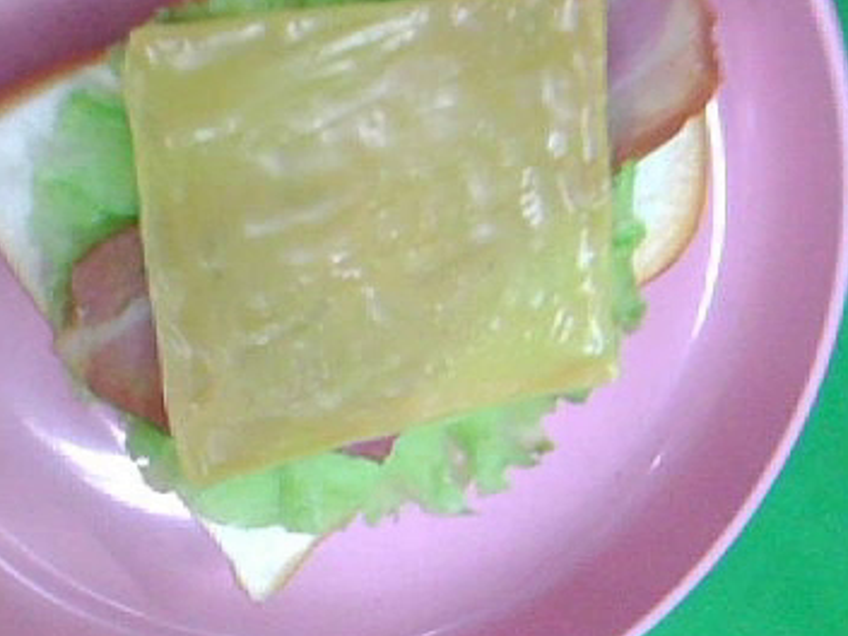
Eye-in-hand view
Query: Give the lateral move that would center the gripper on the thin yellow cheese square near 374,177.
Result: Estimate: 0.6 cm to the left.
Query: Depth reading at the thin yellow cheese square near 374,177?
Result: 21.5 cm from the camera.
